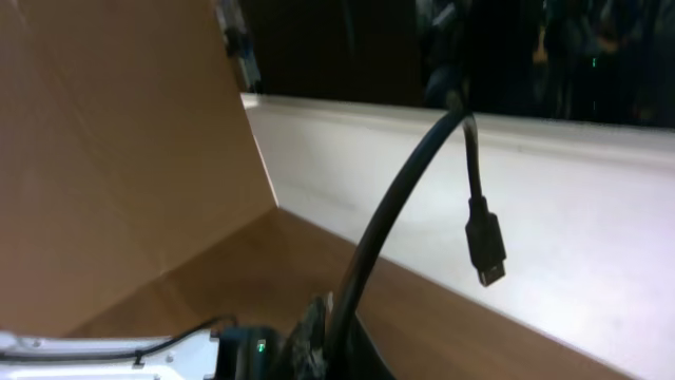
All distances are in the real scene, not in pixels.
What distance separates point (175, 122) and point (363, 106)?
520mm

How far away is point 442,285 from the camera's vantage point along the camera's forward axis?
775mm

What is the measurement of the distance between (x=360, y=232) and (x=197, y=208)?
1.606ft

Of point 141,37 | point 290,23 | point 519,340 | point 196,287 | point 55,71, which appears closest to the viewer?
point 519,340

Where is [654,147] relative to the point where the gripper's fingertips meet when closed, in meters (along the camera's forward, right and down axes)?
(0.314, 0.386, -0.085)

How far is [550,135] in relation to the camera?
19.11 inches

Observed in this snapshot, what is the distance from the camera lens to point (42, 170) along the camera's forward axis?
0.756 meters

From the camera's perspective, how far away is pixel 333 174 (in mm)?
891

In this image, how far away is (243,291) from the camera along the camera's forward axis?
2.877 ft

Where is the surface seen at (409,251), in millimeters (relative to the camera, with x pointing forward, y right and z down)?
(811, 178, 149)

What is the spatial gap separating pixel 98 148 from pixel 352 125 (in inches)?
24.10

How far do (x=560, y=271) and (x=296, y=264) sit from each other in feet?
1.999

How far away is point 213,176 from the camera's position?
1.031 m

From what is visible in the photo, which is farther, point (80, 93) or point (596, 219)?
point (80, 93)

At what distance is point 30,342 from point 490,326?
69.2cm

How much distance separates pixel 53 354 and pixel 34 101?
70.4cm

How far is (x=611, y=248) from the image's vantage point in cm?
48.5

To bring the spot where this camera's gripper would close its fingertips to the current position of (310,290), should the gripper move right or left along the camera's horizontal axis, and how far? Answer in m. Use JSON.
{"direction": "left", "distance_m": 0.058}

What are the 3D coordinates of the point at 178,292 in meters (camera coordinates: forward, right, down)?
(0.916, -0.419, 0.280)

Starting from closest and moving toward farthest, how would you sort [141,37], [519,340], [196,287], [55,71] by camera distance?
[519,340] < [55,71] < [141,37] < [196,287]

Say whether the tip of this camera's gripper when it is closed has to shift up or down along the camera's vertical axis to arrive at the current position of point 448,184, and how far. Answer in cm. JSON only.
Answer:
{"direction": "up", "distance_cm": 4.3}

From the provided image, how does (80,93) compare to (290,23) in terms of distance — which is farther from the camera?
(290,23)

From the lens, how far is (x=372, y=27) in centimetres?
90.0

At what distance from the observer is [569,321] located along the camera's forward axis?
23.09 inches

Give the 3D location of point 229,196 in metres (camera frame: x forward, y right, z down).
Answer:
(1.081, -0.332, 0.026)

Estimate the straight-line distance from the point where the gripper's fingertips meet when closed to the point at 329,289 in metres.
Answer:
0.764

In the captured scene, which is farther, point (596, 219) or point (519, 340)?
point (519, 340)
